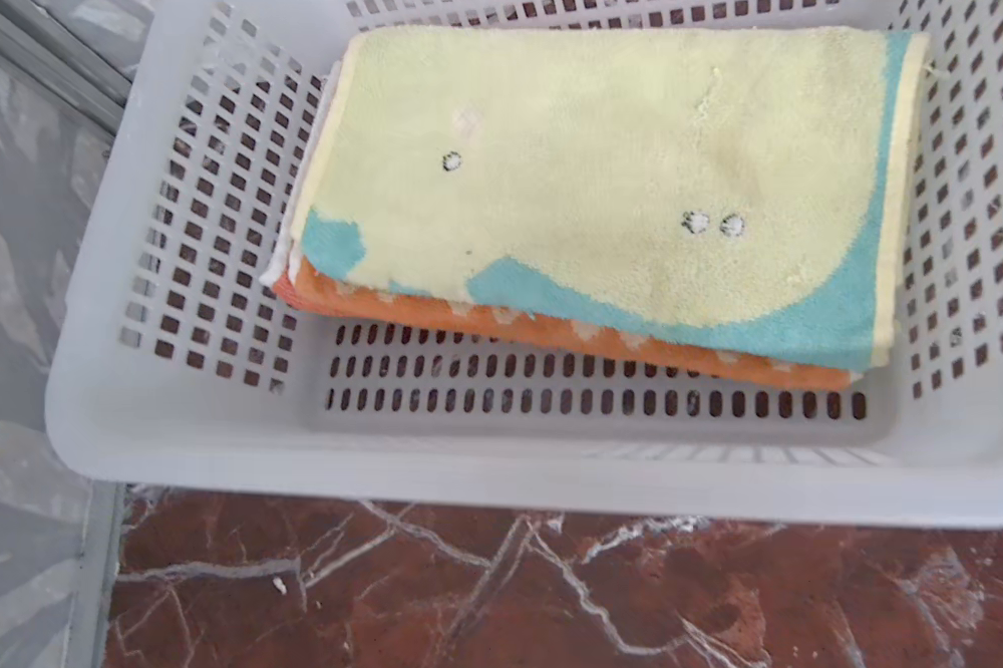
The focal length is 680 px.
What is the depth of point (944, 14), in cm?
26.2
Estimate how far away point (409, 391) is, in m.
0.33
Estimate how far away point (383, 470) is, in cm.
20.9
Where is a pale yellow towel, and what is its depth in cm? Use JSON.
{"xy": [597, 183], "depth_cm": 28.9}
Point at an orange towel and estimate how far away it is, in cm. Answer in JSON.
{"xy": [557, 340], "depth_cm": 29.8}
